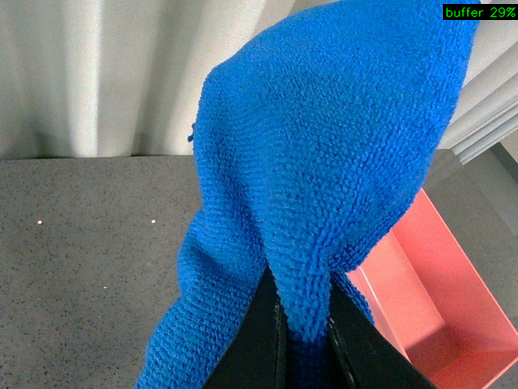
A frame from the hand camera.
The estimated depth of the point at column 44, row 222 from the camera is 0.41 metres.
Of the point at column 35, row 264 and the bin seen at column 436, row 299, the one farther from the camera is the bin seen at column 436, row 299.
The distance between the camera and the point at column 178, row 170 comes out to 0.55 metres.
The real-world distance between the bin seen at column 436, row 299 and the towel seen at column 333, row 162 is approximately 0.61 metres.
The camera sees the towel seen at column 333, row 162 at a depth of 0.09 metres.
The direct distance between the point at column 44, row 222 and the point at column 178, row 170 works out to 0.21 metres.
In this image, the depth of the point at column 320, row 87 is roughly 0.11 metres.
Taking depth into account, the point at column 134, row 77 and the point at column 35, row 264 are 0.25 metres apart.
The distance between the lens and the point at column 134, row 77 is 0.40 metres.
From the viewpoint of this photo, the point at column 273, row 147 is 0.10 metres away.
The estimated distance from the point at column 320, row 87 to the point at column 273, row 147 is 0.03 metres.
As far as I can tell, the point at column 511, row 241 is 0.86 metres from the camera.
